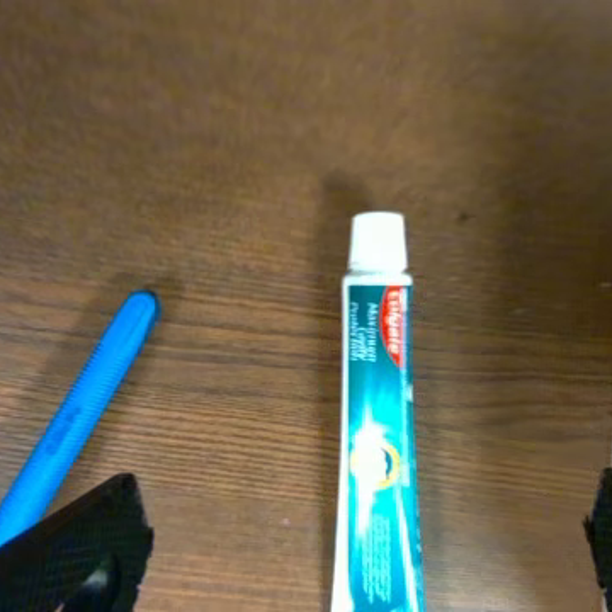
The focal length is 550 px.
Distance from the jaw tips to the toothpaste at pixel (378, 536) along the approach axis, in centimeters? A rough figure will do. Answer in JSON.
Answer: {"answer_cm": 5}
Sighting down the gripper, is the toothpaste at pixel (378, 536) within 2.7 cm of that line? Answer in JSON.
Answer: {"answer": false}
